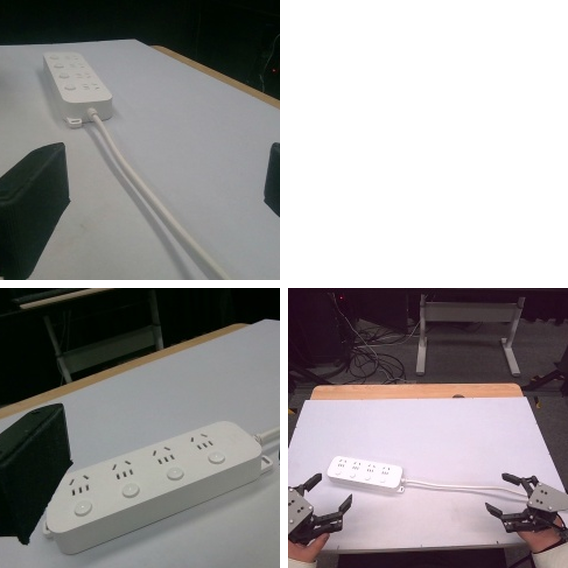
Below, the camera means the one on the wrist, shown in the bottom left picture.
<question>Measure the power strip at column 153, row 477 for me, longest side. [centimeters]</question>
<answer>About 20.5 cm.</answer>
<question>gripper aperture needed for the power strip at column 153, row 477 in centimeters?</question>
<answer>My estimate is 7.4 cm.</answer>
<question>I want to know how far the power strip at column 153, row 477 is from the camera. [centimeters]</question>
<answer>I'd say 23.2 cm.</answer>
